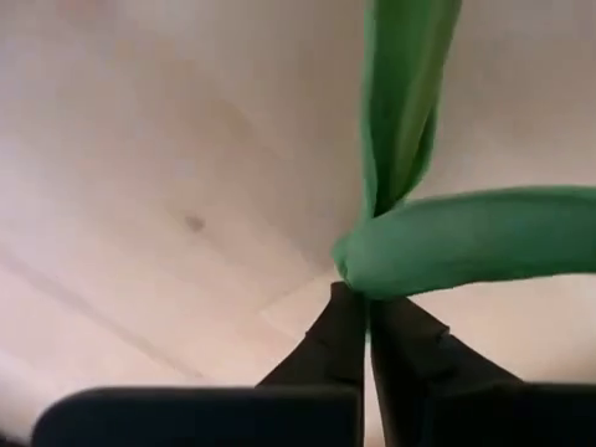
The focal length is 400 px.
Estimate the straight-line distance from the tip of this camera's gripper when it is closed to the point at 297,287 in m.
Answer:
0.036

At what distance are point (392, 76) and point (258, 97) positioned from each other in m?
0.033

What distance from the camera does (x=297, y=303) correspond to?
0.466 feet

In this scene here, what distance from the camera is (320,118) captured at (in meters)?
0.101

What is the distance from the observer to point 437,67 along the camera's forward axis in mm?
86

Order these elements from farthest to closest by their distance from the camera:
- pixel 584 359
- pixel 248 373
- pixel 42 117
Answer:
pixel 248 373 → pixel 584 359 → pixel 42 117

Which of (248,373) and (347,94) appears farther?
(248,373)

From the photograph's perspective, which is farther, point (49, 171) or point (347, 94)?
point (49, 171)

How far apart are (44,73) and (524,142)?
121 mm

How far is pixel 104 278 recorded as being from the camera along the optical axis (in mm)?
149

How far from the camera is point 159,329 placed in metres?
0.163

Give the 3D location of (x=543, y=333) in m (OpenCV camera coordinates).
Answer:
(0.086, 0.039, 0.133)

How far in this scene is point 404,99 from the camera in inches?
3.56

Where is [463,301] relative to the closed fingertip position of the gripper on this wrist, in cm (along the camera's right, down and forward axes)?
(3.5, 0.6, 2.2)

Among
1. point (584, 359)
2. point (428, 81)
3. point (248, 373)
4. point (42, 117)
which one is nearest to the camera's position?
point (428, 81)

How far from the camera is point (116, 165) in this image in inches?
4.68

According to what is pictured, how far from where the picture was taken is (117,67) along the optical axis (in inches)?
4.01

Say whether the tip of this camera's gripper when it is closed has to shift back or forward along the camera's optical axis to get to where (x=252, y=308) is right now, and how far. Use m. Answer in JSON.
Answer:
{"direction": "forward", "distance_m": 0.040}

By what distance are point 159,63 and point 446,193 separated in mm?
80

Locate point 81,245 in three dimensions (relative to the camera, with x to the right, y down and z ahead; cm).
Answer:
(-7.2, 0.7, 14.1)

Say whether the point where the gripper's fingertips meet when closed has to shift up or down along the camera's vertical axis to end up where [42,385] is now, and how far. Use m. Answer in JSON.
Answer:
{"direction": "down", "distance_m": 0.057}

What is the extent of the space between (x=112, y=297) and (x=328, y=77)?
114 millimetres

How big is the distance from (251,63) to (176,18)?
0.061 feet

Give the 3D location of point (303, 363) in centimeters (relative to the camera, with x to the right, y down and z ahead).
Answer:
(0.1, 2.1, 6.0)

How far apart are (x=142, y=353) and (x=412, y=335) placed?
0.458 feet

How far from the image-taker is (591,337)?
130 millimetres

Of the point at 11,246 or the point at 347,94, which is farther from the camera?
the point at 11,246
